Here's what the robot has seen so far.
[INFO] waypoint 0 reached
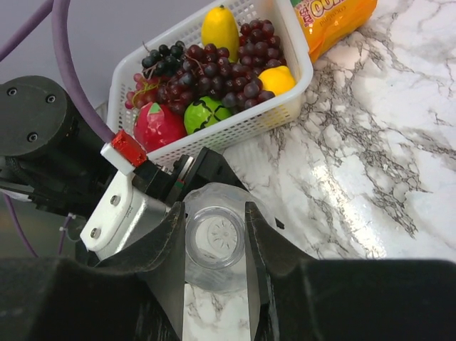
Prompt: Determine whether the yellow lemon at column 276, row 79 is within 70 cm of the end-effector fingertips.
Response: Yes.

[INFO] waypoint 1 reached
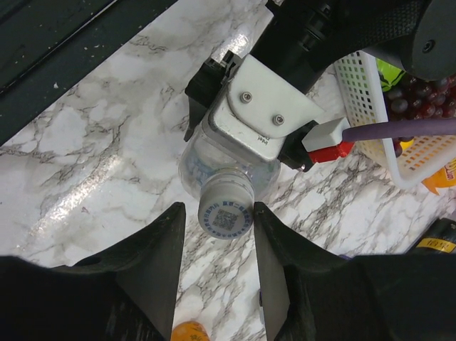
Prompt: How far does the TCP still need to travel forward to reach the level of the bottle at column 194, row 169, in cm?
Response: 3

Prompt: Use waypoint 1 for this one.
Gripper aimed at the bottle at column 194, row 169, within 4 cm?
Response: Yes.

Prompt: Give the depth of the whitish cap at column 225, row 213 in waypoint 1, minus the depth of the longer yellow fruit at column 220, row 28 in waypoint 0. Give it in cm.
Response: -31

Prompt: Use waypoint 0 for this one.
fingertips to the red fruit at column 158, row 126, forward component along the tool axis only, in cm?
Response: 27

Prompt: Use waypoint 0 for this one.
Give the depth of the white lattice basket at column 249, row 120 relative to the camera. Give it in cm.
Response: 39

